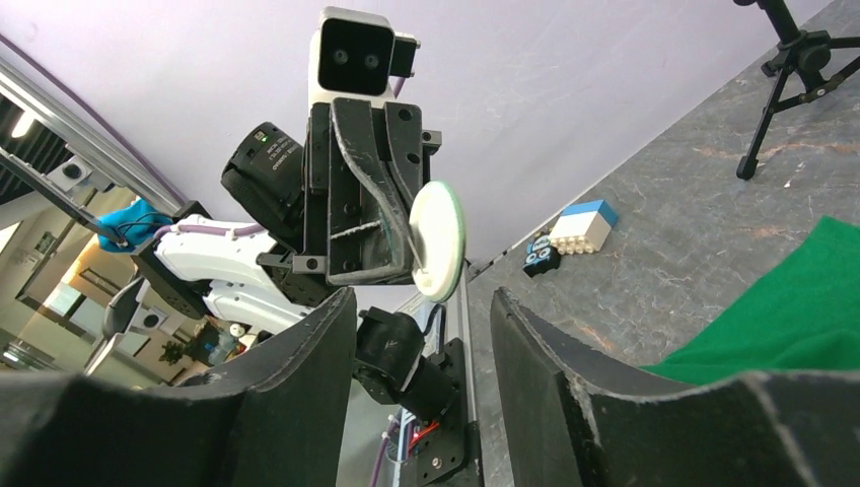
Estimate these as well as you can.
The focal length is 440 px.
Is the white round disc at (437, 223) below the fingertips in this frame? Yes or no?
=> No.
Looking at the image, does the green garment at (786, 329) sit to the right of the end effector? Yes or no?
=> yes
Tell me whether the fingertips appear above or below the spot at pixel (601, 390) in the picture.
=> In the picture, the fingertips are above the spot at pixel (601, 390).
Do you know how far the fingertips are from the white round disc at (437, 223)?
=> 2.5 cm from the fingertips.
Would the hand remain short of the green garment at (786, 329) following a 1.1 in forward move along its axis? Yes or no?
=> yes
